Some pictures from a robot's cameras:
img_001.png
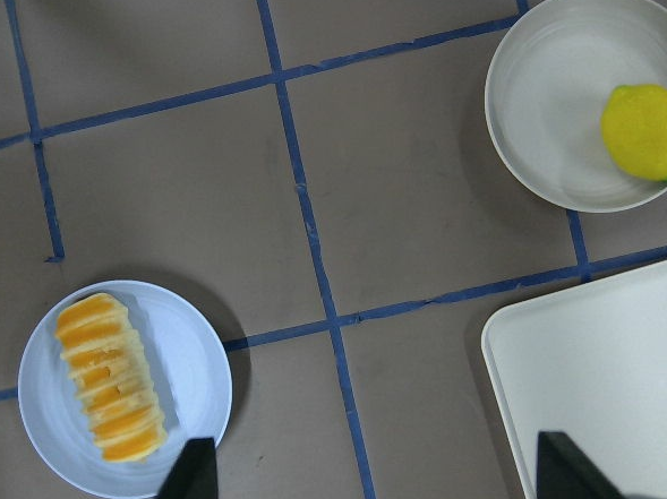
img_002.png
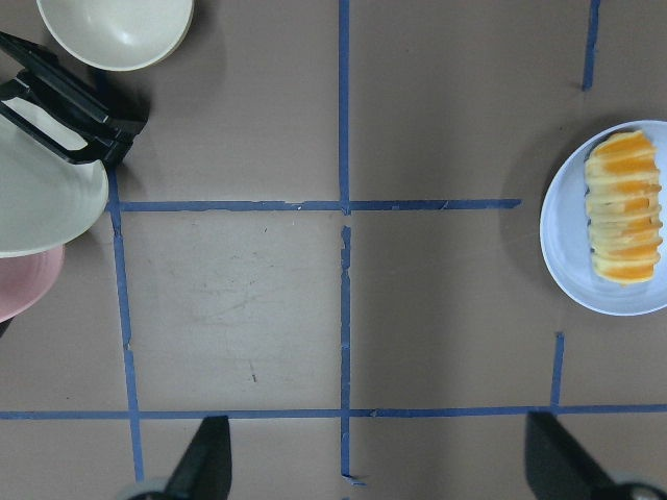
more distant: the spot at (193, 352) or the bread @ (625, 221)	spot at (193, 352)
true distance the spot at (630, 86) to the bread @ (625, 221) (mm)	140
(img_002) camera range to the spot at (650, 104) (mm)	491
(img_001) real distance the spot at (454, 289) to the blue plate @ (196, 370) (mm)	255
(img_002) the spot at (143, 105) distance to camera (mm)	484
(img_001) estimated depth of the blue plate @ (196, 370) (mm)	498
